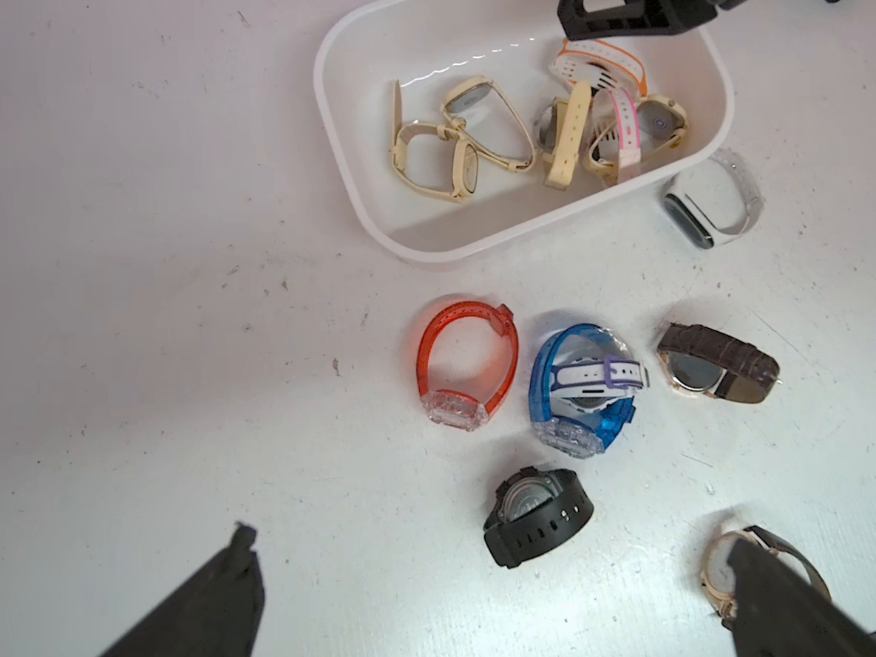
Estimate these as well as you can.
Suppose a caption reads 'the orange watch at pixel (464, 358) appears on the right side of the white-banded watch at pixel (710, 205)'. Is the caption correct?
(1) no (2) yes

1

If you rotated this photo by 180 degrees, would the black watch at pixel (537, 516) be the lower of the two, compared with the blue watch at pixel (584, 389)?
(1) no (2) yes

1

If you swept your gaze across the photo from one side edge to the other, which edge, right or left, should you start from to reach the blue watch at pixel (584, 389) as early as possible?
(1) right (2) left

1

Does a leftward nudge carry the blue watch at pixel (584, 389) toward the centre or away from the centre of the image?
(1) away from the centre (2) toward the centre

2

In a photo editor, should I drag the orange watch at pixel (464, 358) right or left to bring it horizontally closer to the brown-strapped watch at pixel (717, 366)?
(1) left (2) right

2

Which way would a fan aimed from the brown-strapped watch at pixel (717, 366) at the black watch at pixel (537, 516) push the air, left or right as seen by the camera?
(1) left (2) right

1

